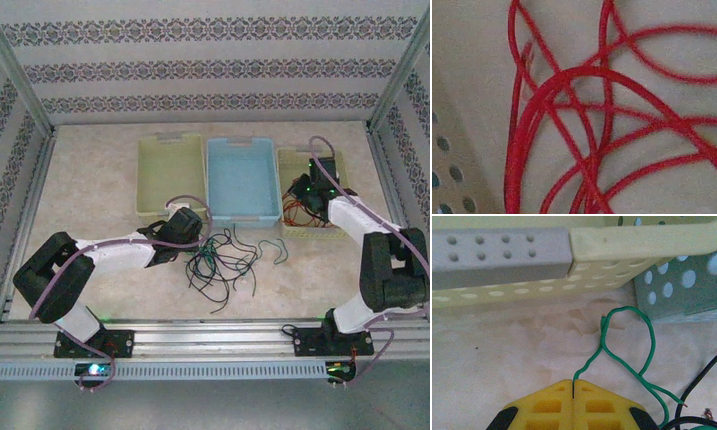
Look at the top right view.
Give me the range from the camera to the spot at pixel <455, 191>. (in m) Round it. Answer in JSON. -> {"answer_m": 0.16}
Give me the range from the camera to the spot at pixel <647, 199>. (in m) Round it. Answer in JSON. -> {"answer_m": 0.16}
Give me the range from the camera to the spot at pixel <446, 185>. (in m) Round it. Answer in JSON. -> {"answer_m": 0.16}
Give me the range from the camera to the spot at pixel <677, 144>. (in m) Round it. Answer in JSON. -> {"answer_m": 0.16}
